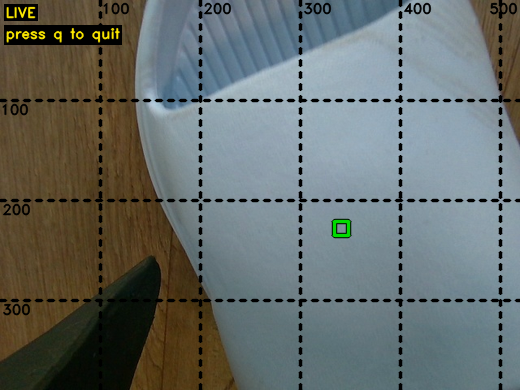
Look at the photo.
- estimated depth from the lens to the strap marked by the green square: 6.5 centimeters
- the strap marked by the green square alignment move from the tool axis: 0.8 centimeters right and 3.2 centimeters up
